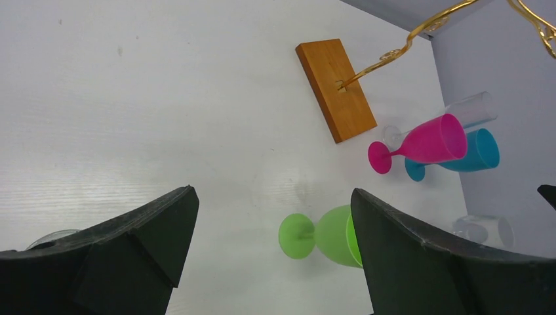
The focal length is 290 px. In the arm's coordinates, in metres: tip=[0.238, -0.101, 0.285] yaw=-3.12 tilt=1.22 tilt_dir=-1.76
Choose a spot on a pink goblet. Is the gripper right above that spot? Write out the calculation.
Pink goblet: at (435, 142)
Spot straight below the gripper: (175, 220)
Error right in the image ≈ 0.390 m
Error up in the image ≈ 0.140 m
Image right, in the arm's axes = (cos(yaw), sin(yaw)) = (cos(-3.12), sin(-3.12)) = (-1.000, -0.022)
Image up, in the arm's axes = (-sin(yaw), cos(yaw)) = (0.022, -1.000)
Move = error right × image right + error up × image up = 0.390 × (-1.000, -0.022) + 0.140 × (0.022, -1.000) = (-0.387, -0.149) m
New position = tip + move = (0.238, -0.101) + (-0.387, -0.149) = (-0.149, -0.250) m
Length of the move = √((-0.387)² + (-0.149)²) = 0.415 m
Lined up (within 0.02 m)? 0.415 ≥ 0.02, so no
